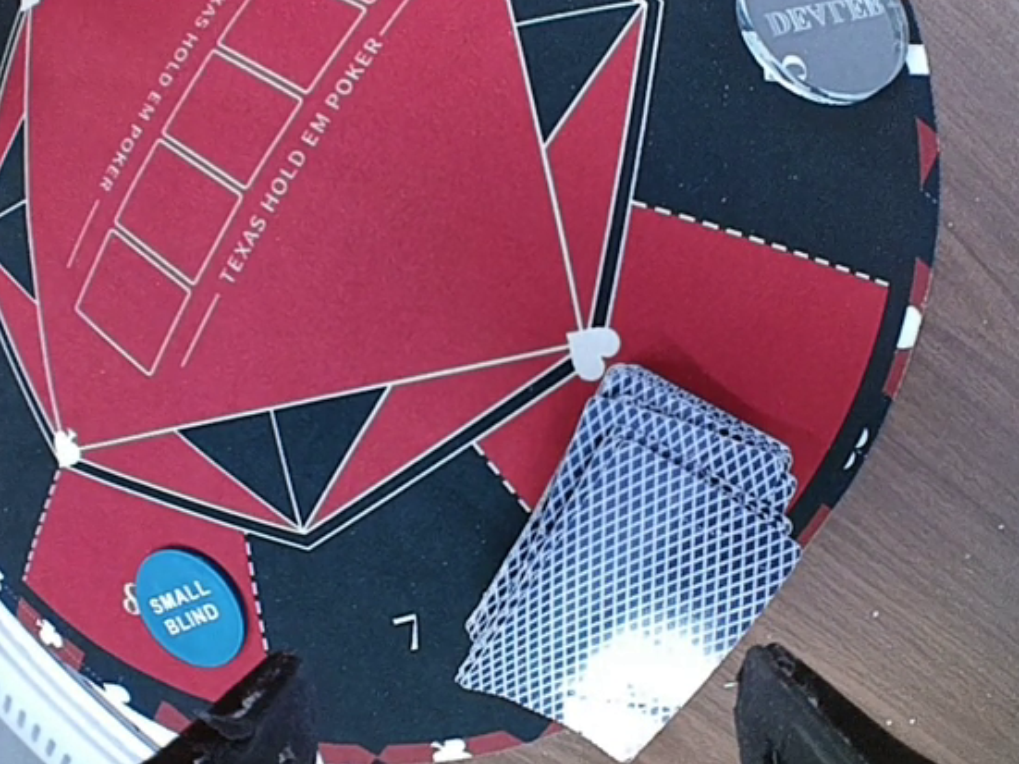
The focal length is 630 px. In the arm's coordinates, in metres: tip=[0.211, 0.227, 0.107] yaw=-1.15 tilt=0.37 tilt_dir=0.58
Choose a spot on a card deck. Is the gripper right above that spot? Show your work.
Card deck: at (646, 533)
Where the gripper would land: (539, 556)
Gap right in the image ≈ 0.028 m
Gap up in the image ≈ 0.003 m
Image right, in the arm's axes = (cos(yaw), sin(yaw)) = (cos(-1.15), sin(-1.15)) = (0.408, -0.913)
Image up, in the arm's axes = (-sin(yaw), cos(yaw)) = (0.913, 0.408)
Move = gap right * image right + gap up * image up = 0.028 * (0.408, -0.913) + 0.003 * (0.913, 0.408) = (0.014, -0.024) m
Target = tip + move = (0.211, 0.227) + (0.014, -0.024) = (0.225, 0.203) m
Length of the move = sqrt(0.014^2 + (-0.024)^2) = 0.028 m
Lined up (within 0.02 m)? 0.028 >= 0.02, so no
